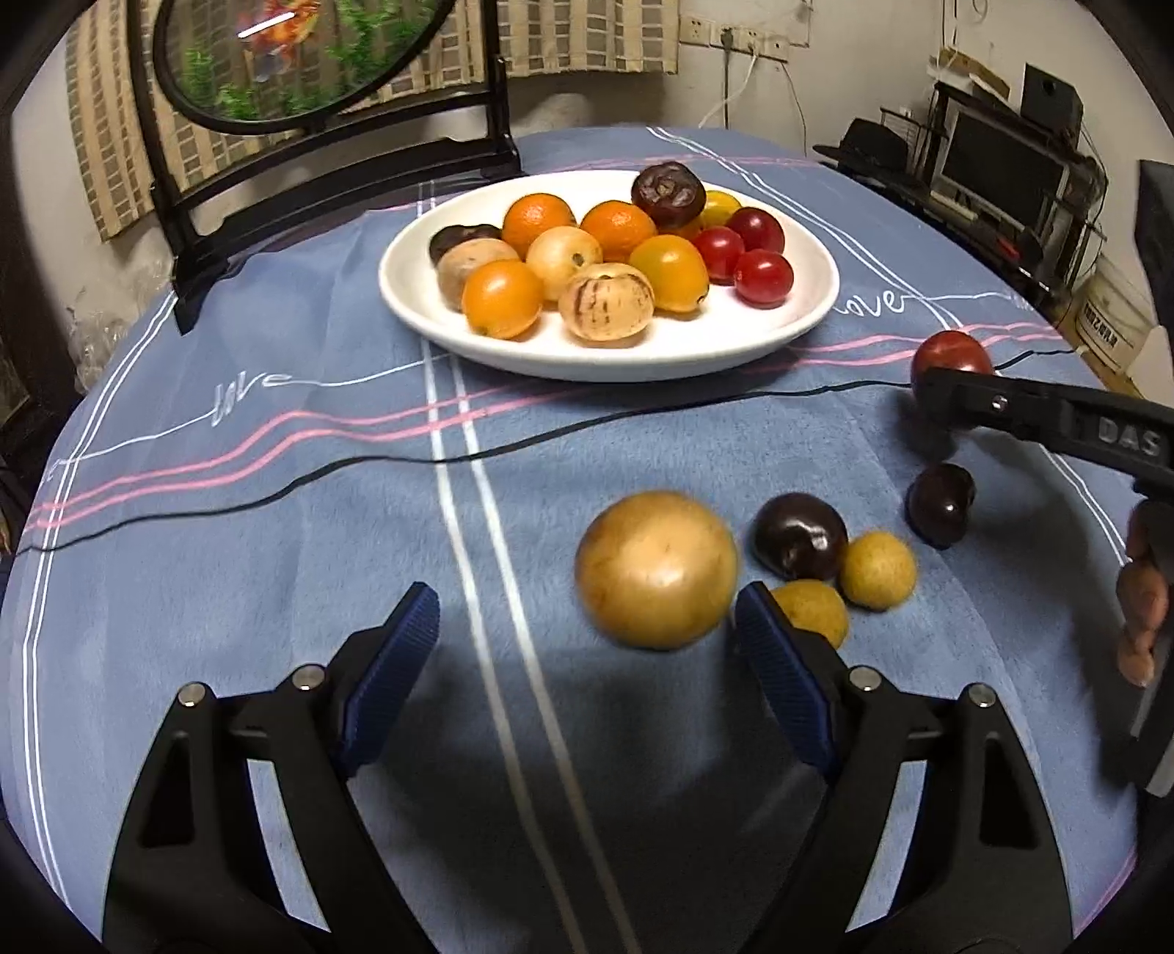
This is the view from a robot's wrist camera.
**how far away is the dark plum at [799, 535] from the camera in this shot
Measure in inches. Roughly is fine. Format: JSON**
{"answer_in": 5}

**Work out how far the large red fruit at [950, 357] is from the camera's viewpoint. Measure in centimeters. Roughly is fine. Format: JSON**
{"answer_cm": 13}

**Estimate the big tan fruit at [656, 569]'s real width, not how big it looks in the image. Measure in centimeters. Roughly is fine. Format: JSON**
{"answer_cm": 4}

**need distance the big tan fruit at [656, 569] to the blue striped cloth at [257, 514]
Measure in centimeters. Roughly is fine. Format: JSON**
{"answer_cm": 16}

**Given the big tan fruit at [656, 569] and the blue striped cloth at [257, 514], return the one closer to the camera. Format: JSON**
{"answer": "big tan fruit"}

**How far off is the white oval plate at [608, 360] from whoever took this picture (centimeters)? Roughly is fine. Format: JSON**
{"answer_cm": 15}

